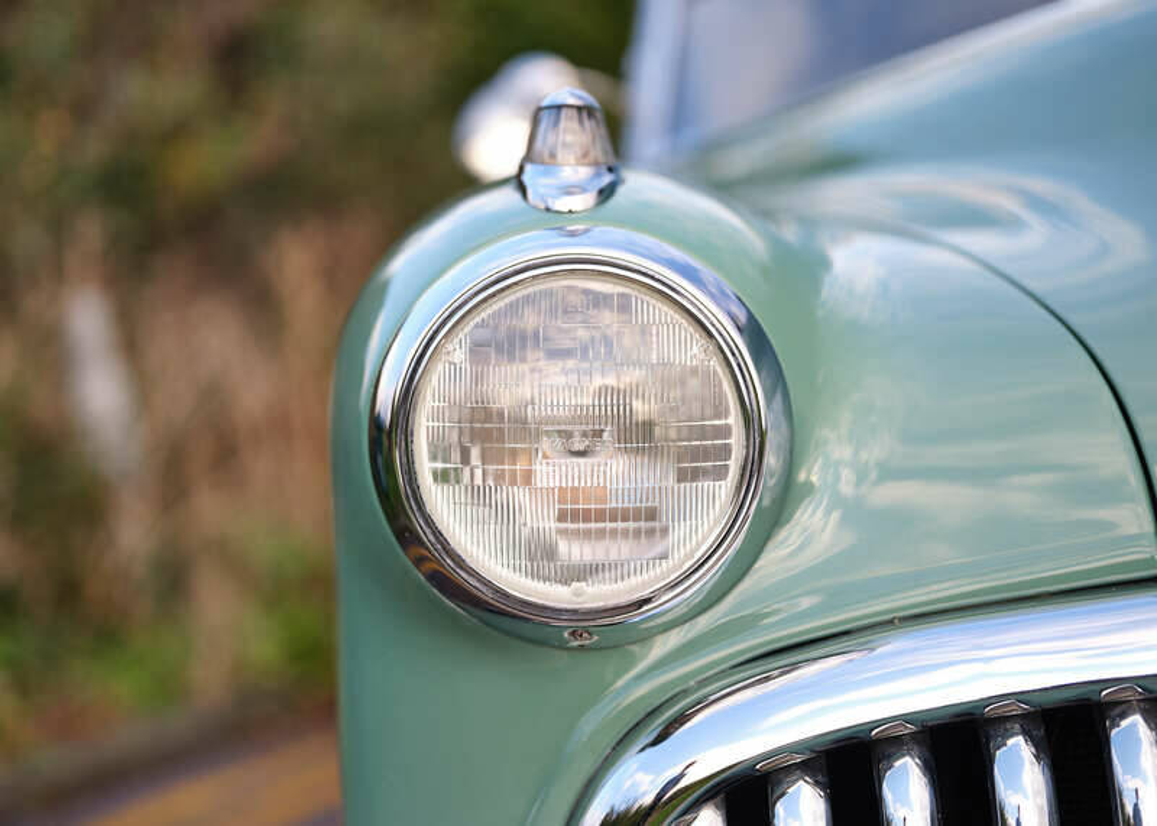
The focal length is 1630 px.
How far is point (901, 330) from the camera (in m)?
0.86
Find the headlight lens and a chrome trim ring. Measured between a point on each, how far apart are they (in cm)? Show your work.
Headlight lens: at (579, 441), depth ≈ 80.7 cm
Chrome trim ring: at (654, 279), depth ≈ 80.9 cm
Offset across the image ≈ 8.9 cm
Depth offset = 80.9 - 80.7 = 0.2 cm
Distance = √(offset across the image² + depth offset²) = √(8.9² + 0.2²) = 8.9 cm
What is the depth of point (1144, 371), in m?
0.83
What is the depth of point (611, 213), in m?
0.84
